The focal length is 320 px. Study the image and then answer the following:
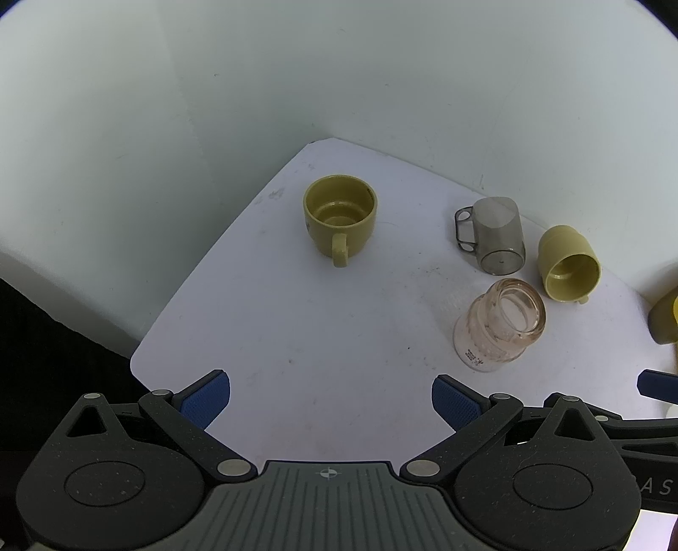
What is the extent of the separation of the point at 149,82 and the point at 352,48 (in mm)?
453

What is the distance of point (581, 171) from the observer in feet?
1.09

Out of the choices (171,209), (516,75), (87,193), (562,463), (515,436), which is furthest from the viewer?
(171,209)

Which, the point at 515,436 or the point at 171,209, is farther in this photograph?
the point at 171,209

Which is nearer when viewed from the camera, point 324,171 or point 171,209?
point 324,171

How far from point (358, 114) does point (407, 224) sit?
23.3 centimetres

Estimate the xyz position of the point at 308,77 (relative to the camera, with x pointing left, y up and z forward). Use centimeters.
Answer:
(2.9, 39.9, 46.2)

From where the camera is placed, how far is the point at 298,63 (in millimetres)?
441

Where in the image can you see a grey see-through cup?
(497, 235)

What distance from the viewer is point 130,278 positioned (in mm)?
754

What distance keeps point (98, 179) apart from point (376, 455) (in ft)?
2.42

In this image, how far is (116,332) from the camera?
78.6cm

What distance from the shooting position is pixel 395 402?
33.6 cm

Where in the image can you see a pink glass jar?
(500, 324)

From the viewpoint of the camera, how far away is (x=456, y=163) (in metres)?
0.47

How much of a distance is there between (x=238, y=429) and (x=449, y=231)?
388 mm

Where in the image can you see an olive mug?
(340, 218)

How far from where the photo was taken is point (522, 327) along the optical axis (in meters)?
0.27

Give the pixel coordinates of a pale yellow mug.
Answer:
(569,263)

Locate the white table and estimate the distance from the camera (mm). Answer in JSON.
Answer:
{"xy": [297, 339], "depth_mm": 378}

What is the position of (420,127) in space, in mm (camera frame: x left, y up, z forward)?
(-159, 291, 455)

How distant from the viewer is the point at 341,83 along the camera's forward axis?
44.7 cm
